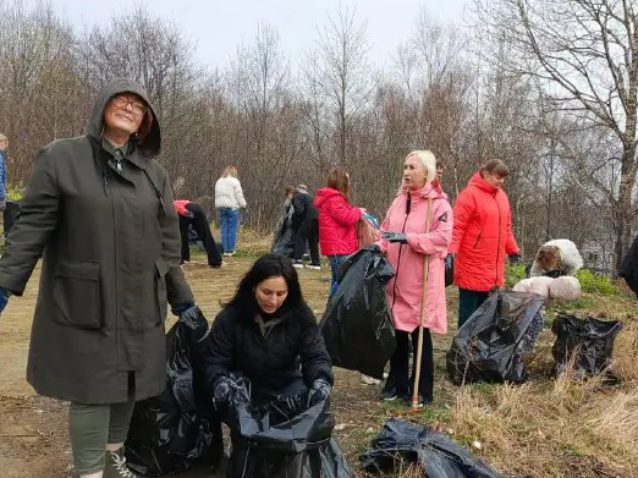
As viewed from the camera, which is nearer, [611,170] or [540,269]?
[540,269]

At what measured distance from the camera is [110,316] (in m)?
2.23

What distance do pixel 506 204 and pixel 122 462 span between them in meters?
3.32

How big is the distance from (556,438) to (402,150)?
13604mm

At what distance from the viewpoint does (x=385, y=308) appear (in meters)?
3.55

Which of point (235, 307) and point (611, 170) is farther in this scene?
point (611, 170)

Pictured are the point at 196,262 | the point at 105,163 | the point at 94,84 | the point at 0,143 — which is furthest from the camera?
the point at 94,84

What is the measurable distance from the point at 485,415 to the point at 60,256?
101 inches

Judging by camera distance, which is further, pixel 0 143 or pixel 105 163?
pixel 0 143

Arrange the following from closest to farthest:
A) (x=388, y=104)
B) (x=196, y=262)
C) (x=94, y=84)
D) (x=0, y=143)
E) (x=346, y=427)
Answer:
1. (x=346, y=427)
2. (x=0, y=143)
3. (x=196, y=262)
4. (x=94, y=84)
5. (x=388, y=104)

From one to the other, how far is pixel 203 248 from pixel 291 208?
7.88ft

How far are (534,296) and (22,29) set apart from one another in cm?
1611

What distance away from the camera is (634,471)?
3.07 m

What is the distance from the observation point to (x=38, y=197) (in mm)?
2159

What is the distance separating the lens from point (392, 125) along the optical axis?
16723 mm

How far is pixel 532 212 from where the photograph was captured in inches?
596

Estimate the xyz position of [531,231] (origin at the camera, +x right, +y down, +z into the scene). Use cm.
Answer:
(578, -20, 1566)

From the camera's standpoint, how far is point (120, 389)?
7.44 ft

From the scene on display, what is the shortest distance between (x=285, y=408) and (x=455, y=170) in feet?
32.4

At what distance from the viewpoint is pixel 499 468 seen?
119 inches

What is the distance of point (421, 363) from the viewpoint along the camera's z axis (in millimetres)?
3837

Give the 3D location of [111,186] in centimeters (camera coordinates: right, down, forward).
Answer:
(-78, -19, 228)

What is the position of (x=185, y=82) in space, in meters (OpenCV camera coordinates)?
(-3.21, -3.76, 14.66)
